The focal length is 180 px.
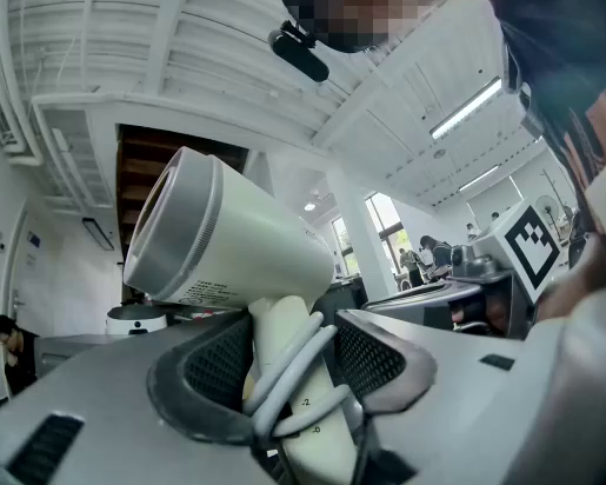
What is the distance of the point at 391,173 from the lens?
2894mm

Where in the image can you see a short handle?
[320,454]

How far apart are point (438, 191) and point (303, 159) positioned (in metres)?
4.370

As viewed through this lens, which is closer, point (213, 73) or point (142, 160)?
point (213, 73)

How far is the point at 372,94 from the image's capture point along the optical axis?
4.048 ft

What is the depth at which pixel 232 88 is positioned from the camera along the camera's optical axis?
42.35 inches

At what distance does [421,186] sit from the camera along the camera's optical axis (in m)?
3.604

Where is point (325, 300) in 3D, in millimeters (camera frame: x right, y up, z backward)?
(188, -489, -1464)

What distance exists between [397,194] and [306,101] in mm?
2778

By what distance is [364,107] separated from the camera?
54.39 inches

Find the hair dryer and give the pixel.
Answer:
(227,244)

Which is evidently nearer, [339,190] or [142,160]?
[142,160]

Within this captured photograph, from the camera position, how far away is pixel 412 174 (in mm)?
2886

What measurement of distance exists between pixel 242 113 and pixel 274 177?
657 mm

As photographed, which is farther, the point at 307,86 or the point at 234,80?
the point at 307,86

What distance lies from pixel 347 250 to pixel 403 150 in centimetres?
562.2

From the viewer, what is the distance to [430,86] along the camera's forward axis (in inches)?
51.54

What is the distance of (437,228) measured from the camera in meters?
5.241

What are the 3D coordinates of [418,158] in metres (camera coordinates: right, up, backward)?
(1.982, 1.383, -2.538)
